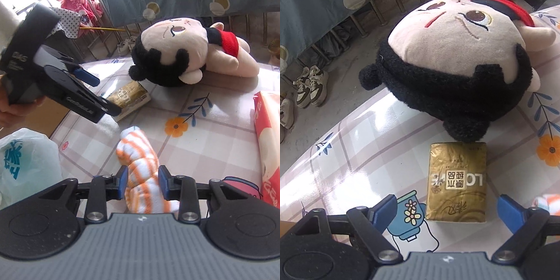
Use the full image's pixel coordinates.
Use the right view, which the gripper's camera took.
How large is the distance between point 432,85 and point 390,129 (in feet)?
0.359

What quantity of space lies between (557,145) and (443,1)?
0.611 feet

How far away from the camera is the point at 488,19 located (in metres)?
0.134

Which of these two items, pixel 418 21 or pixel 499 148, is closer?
pixel 418 21

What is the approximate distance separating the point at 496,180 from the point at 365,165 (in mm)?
153

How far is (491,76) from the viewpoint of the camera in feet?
0.417

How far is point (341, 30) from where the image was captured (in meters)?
1.037

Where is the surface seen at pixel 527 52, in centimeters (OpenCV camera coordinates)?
(13.9, -11.9, 21.5)

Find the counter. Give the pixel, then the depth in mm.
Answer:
(360, 156), 243 mm

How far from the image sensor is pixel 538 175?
0.163m

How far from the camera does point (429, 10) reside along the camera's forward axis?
0.153 metres

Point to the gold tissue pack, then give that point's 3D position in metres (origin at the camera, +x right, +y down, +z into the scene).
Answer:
(458, 181), at (0.030, 0.033, 0.153)

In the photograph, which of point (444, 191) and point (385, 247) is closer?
point (385, 247)

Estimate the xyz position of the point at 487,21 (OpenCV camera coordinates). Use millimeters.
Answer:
(51, -98, 133)

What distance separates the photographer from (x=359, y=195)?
0.741 feet

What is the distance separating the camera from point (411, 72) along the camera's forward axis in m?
0.148

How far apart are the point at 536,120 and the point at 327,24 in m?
1.188

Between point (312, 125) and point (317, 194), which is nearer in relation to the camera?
point (317, 194)

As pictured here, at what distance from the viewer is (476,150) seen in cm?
16.0
